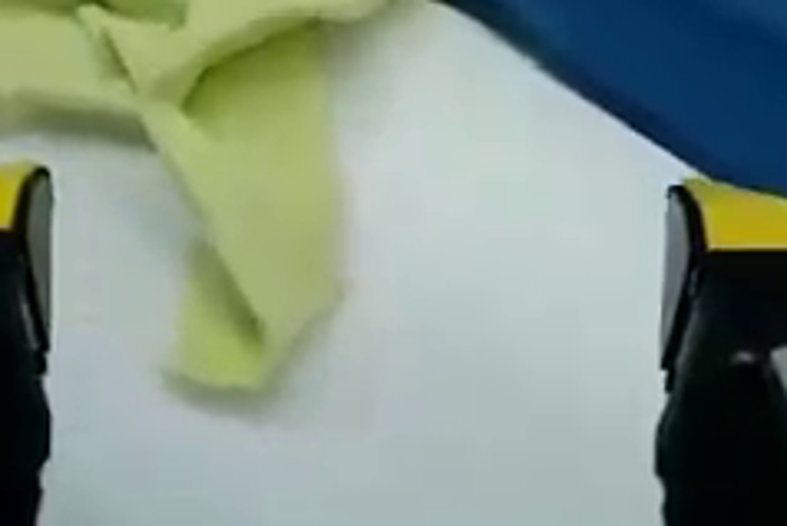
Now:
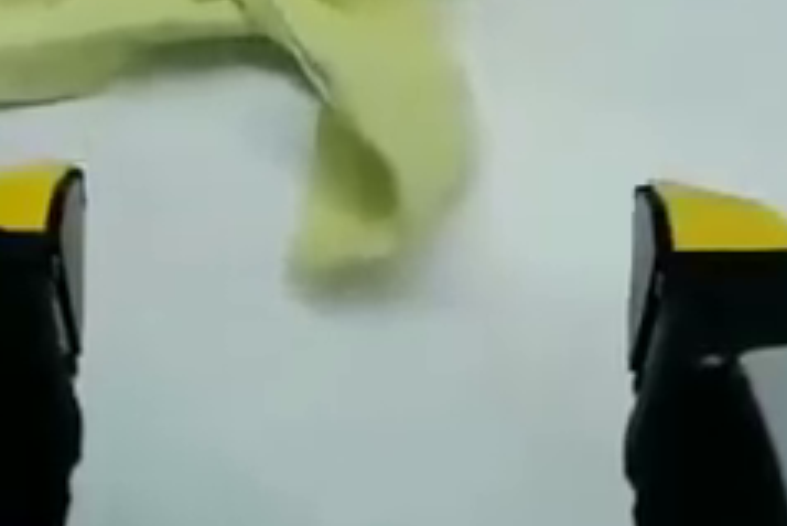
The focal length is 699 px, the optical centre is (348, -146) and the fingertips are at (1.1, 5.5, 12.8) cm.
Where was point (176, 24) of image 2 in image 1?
[71, 93]
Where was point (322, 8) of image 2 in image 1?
[206, 134]
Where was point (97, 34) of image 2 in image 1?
out of view
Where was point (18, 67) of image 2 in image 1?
out of view
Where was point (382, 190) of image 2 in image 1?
[252, 328]
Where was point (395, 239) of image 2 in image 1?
[262, 375]
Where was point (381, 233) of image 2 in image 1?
[252, 363]
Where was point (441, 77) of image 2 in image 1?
[321, 214]
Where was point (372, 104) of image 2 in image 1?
[245, 247]
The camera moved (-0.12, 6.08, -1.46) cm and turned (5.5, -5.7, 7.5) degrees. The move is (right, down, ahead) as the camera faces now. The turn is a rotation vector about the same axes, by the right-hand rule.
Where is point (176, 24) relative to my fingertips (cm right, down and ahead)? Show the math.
Match in image 1: (71, 93)
Lens distortion: too large to triangulate
Estimated depth: about 25.4 cm
Right of the camera: about -6.5 cm
Down from the camera: about 6.4 cm
From the fingertips = (right, down, depth) - fingertips = (-6.5, 6.4, 25.4) - (1.1, 5.5, 12.8) = (-7.6, 0.9, 12.6) cm
Is that point where the fingertips would close? no
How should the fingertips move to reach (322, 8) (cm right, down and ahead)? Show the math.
Match in image 1: (206, 134)
Lens distortion: too large to triangulate
Estimated depth: about 19.5 cm
Right of the camera = (x - centre x) * depth / focal length = (322 - 348) * 19.5 / 699 = -0.7 cm
Down from the camera = (y - centre y) * depth / focal length = (8 - (-146)) * 19.5 / 699 = 4.3 cm
From the fingertips = (right, down, depth) - fingertips = (-0.7, 4.3, 19.5) - (1.1, 5.5, 12.8) = (-1.8, -1.2, 6.7) cm
Is that point where the fingertips would close? no
